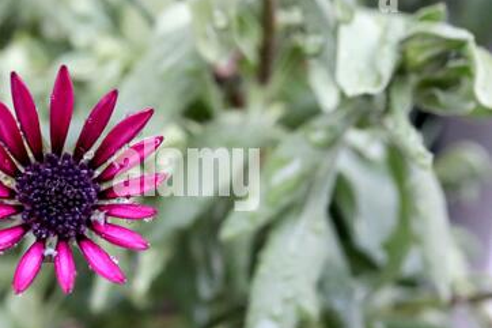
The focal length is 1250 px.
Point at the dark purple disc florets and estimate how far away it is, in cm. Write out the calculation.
Pixel: (57, 196)
Endpoints: (57, 157), (57, 236)
Size in pixels = 236 - 157 = 79 px
True size: about 1.6 cm
Depth = focal length * true size / size in pixels = 1250 * 1.6 / 79 = 25.3 cm
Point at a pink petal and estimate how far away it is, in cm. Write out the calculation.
Pixel: (60, 109)
Endpoints: (57, 153), (64, 66)
Size in pixels = sqrt((64 - 57)^2 + (153 - 66)^2) = 87 px
True size: about 1.7 cm
Depth = focal length * true size / size in pixels = 1250 * 1.7 / 87 = 24.4 cm
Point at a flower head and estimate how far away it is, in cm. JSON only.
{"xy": [56, 181], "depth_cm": 25.6}
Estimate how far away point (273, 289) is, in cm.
35.8
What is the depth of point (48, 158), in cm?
25.6
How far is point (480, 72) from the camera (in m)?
0.32
